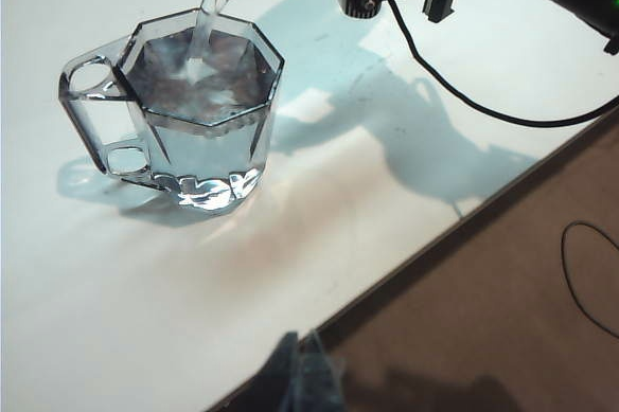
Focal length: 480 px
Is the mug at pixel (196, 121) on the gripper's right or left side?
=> Left.
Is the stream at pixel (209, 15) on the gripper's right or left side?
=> Left.
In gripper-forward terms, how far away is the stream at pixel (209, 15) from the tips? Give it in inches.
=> About 7.9 in.
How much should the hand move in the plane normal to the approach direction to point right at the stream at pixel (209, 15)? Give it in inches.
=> Left: 2.7 in; up: 0.8 in.
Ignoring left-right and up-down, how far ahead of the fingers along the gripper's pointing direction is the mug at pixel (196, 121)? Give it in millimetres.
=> About 144 mm.
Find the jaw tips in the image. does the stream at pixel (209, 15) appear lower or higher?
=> Higher.
